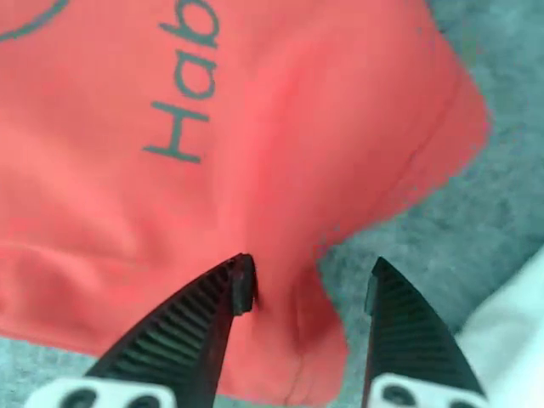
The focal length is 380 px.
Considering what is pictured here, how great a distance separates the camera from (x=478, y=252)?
136 millimetres

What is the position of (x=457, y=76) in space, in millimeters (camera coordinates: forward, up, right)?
(105, 35, 48)

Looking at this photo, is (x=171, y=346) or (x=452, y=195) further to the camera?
(x=452, y=195)

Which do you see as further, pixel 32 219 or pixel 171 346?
pixel 32 219

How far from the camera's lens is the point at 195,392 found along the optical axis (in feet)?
0.261

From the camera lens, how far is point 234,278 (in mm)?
117

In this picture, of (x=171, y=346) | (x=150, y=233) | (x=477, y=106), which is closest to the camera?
(x=171, y=346)

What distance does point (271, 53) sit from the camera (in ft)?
0.341

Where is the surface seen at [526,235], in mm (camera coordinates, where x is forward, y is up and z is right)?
(132, -11, 84)

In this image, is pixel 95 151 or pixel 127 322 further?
pixel 127 322

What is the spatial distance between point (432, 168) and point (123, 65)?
94 mm

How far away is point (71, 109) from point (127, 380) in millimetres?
78

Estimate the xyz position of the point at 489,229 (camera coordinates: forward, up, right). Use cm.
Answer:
(13.2, -0.9, 7.1)

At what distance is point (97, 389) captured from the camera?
71 mm

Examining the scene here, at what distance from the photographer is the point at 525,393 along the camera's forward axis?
118 mm

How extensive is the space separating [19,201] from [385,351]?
12.1cm

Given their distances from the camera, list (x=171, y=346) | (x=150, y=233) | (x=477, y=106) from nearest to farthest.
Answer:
(x=171, y=346) < (x=477, y=106) < (x=150, y=233)

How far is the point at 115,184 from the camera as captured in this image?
0.123 m

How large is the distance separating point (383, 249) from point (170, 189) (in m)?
0.077

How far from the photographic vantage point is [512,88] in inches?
4.33

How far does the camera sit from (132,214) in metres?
0.128

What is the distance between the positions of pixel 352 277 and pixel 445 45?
8.3 centimetres
